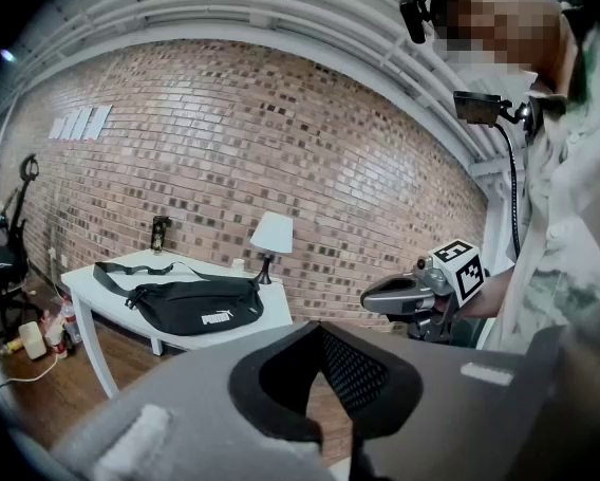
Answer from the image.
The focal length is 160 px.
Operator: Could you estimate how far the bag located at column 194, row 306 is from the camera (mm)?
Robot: 372
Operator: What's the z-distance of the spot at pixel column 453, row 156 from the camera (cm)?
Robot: 115
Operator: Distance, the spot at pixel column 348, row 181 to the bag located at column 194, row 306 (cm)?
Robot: 101
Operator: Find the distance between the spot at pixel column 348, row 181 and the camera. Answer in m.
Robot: 0.98
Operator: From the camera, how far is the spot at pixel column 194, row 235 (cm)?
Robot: 84
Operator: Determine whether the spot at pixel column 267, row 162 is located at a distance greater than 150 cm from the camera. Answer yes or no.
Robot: no
